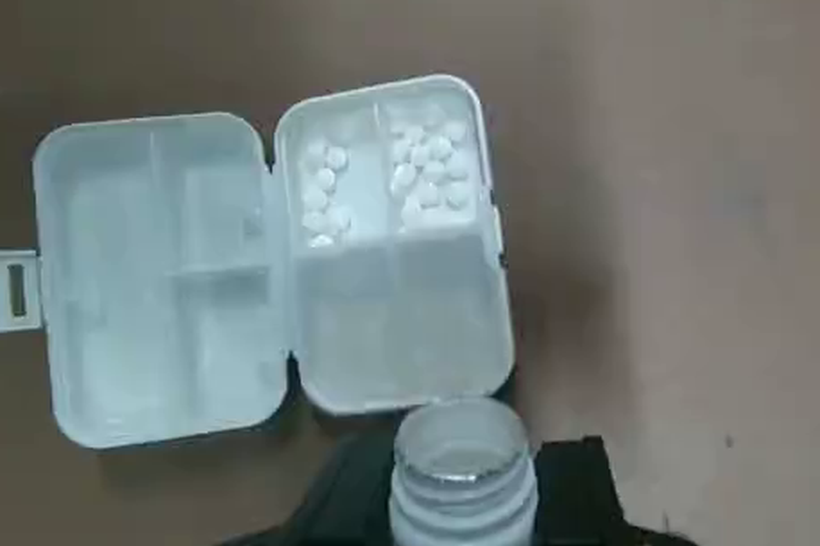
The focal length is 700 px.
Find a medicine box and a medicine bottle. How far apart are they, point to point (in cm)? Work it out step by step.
Medicine box: pixel (391, 247), depth: about 23.6 cm
Medicine bottle: pixel (457, 482), depth: about 11.4 cm
Gap in the image plane: about 5.1 cm
Depth gap = 23.6 - 11.4 = 12.2 cm
Straight-line distance = sqrt(gap in the image plane^2 + depth gap^2) = sqrt(5.1^2 + 12.2^2) = 13.2 cm
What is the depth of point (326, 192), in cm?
24.2
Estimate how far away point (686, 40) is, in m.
0.26
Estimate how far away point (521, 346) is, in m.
0.25
